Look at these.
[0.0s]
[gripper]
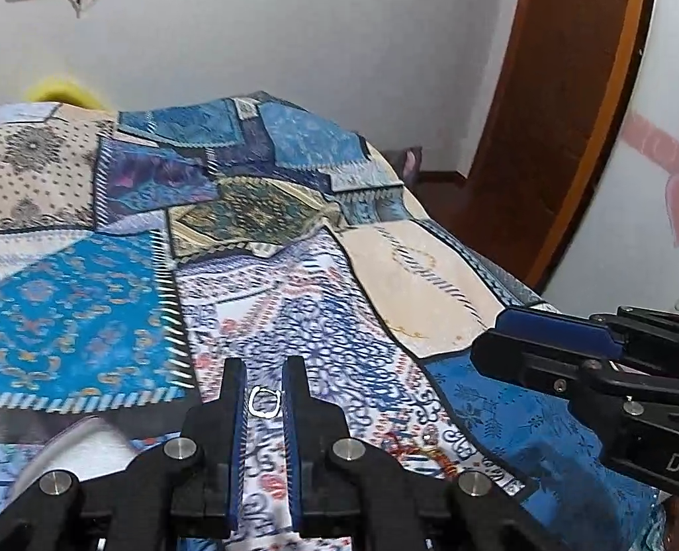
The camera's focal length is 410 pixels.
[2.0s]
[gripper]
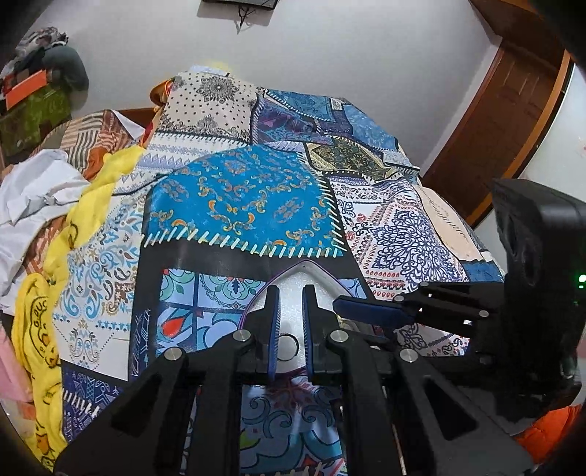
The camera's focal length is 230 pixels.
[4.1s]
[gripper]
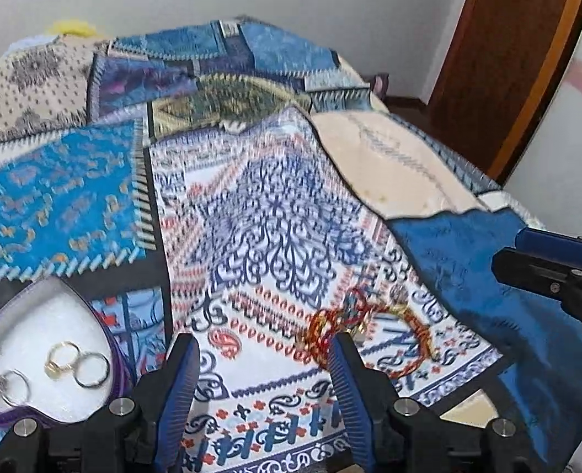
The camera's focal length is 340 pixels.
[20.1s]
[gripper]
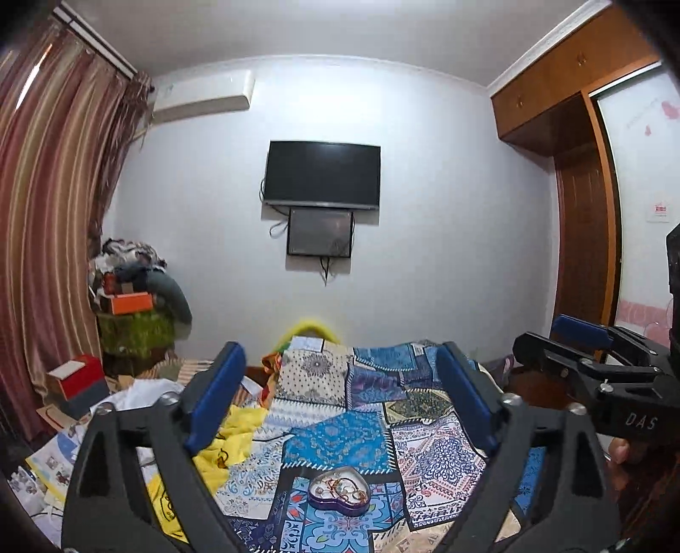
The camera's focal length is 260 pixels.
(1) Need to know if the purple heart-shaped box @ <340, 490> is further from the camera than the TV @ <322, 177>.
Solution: no
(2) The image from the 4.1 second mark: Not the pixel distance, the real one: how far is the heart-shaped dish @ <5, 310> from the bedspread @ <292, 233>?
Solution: 192 mm
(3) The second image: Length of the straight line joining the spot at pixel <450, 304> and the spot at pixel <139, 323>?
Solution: 225 mm
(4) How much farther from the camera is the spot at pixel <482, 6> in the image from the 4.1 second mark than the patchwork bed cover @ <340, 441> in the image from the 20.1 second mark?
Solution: 948 mm
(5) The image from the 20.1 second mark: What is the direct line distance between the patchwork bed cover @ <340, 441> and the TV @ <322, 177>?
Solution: 1471 mm
